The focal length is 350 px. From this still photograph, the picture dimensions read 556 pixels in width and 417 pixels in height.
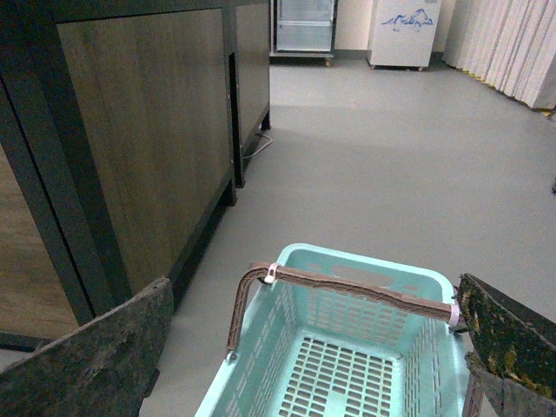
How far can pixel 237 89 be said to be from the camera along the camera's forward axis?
106.1 centimetres

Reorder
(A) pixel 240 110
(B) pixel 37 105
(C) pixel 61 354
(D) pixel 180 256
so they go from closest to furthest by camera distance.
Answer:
(C) pixel 61 354, (B) pixel 37 105, (D) pixel 180 256, (A) pixel 240 110

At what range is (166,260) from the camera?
677mm

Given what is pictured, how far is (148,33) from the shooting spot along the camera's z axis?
1.777 ft

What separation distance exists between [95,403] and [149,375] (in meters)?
0.017

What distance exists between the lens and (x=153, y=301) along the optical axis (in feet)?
0.291

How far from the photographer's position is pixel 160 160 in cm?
61.5

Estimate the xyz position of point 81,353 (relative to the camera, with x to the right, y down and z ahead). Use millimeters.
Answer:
(-39, 28, 68)

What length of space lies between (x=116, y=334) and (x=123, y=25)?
20.67 inches

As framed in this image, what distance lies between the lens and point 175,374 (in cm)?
61.4

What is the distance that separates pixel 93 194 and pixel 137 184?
0.107 metres

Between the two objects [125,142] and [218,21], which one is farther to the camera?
[218,21]

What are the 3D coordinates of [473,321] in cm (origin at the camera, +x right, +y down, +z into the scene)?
(5.3, 2.9, 9.3)

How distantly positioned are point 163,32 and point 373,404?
2.371ft

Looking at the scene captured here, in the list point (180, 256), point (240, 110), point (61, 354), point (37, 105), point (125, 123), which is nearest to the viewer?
point (61, 354)

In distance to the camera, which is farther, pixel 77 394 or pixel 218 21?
pixel 218 21

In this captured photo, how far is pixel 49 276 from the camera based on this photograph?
506 mm

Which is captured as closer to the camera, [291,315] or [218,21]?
[291,315]

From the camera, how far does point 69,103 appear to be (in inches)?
15.29

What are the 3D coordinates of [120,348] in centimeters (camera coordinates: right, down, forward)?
(-3.5, 3.1, 7.7)

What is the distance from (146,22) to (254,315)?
0.474 meters

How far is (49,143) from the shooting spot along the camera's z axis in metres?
0.384

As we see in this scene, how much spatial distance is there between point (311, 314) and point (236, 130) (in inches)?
26.23
